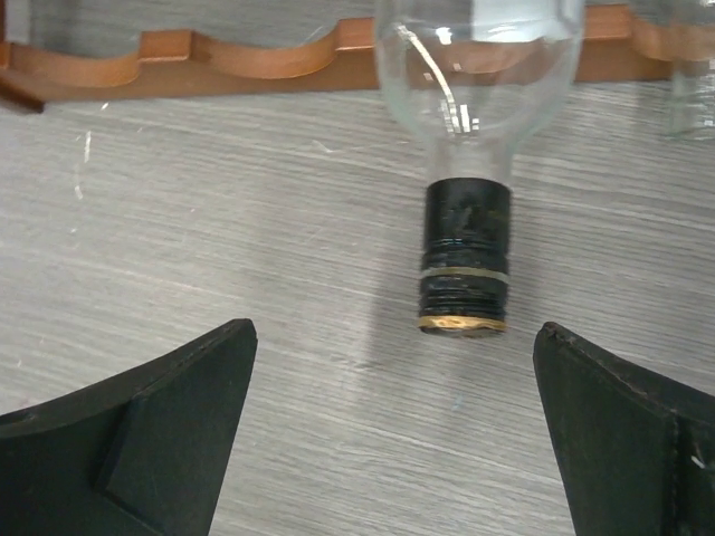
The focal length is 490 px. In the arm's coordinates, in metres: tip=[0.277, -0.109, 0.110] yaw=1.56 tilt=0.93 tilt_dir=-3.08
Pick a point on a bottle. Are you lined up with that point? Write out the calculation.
Bottle: pixel (476, 56)
Going straight down, the gripper lands at: (411, 319)
Offset right in the picture ≈ 0.027 m
Offset up in the picture ≈ 0.087 m
Picture right, in the arm's axes = (cos(yaw), sin(yaw)) = (cos(1.56), sin(1.56)) = (0.011, 1.000)
Picture up, in the arm's axes = (-sin(yaw), cos(yaw)) = (-1.000, 0.011)
Move = offset right × picture right + offset up × picture up = 0.027 × (0.011, 1.000) + 0.087 × (-1.000, 0.011) = (-0.087, 0.028) m
Goal = tip + move = (0.277, -0.109) + (-0.087, 0.028) = (0.190, -0.081) m
Distance to move = √((-0.087)² + 0.028²) = 0.091 m
Lined up (within 0.02 m)? 0.091 ≥ 0.02, so no
